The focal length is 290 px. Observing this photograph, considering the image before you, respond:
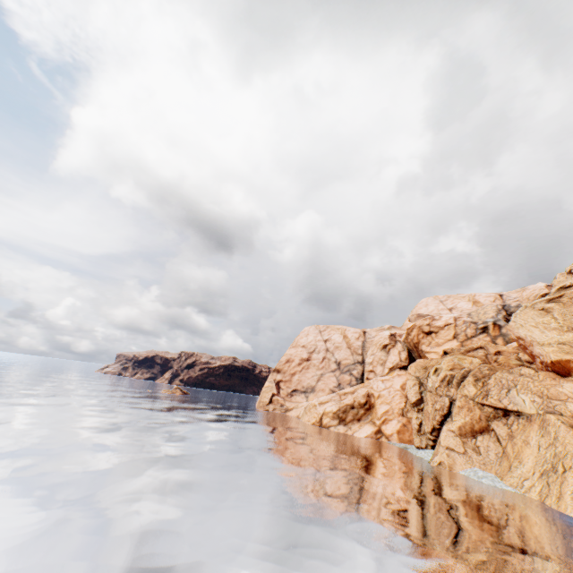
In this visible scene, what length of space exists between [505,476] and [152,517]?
35093 millimetres

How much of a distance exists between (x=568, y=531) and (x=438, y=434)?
2057cm

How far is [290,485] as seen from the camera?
71.9ft

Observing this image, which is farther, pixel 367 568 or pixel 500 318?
pixel 500 318

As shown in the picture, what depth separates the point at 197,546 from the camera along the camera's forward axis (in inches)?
502

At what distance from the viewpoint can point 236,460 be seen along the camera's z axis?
26469 mm

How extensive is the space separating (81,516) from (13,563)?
12.5 ft

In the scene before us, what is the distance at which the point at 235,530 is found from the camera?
14531 millimetres

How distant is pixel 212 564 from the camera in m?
11.7

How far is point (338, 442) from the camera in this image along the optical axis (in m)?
42.0

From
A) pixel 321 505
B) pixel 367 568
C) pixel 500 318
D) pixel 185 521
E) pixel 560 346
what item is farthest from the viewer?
pixel 500 318

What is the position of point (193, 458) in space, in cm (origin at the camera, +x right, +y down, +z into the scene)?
(-818, 1521, 2528)

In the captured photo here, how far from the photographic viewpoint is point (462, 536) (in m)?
17.2

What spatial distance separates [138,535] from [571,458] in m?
37.6

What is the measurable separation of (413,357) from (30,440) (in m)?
64.8

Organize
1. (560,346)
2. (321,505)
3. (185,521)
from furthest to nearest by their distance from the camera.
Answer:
(560,346)
(321,505)
(185,521)

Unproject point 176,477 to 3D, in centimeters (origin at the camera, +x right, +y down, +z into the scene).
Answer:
(-785, 1368, 2050)

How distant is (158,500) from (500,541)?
807 inches

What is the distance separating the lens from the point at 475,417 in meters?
36.9

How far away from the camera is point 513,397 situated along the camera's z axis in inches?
1457

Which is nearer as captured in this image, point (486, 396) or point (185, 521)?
point (185, 521)

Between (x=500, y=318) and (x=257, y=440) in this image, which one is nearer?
(x=257, y=440)

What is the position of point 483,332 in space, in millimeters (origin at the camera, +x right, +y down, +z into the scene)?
(39233, 9163, 56938)
